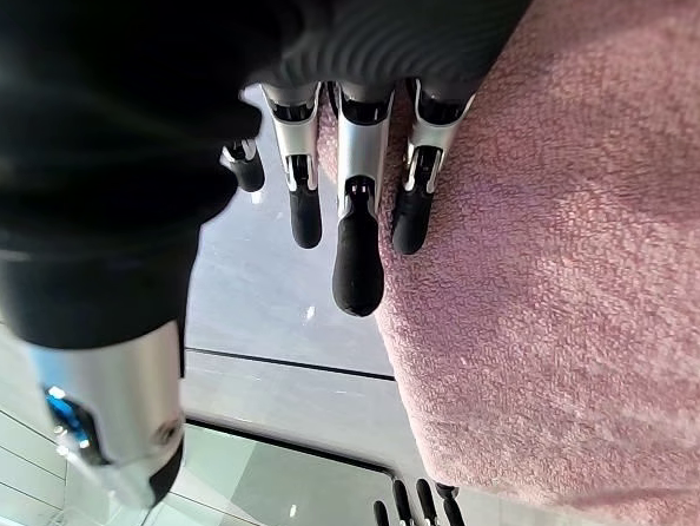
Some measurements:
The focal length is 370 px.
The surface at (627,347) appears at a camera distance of 14.1 cm.
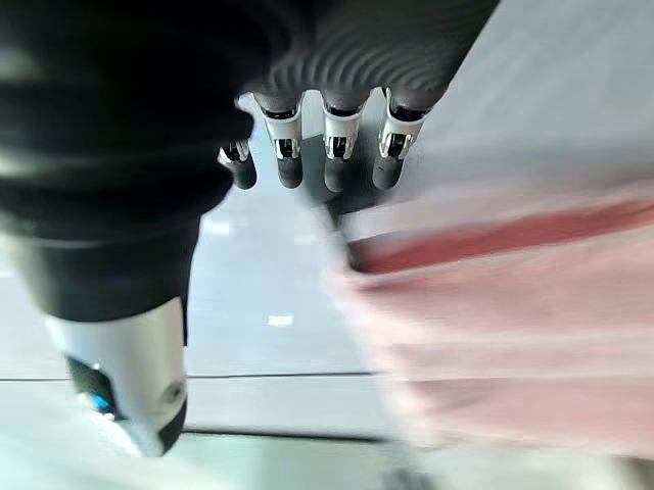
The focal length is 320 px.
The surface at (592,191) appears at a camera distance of 21.1 cm.
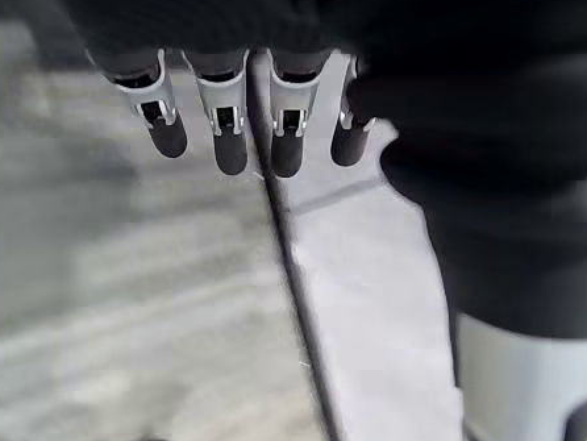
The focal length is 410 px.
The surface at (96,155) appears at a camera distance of 57.8 cm.
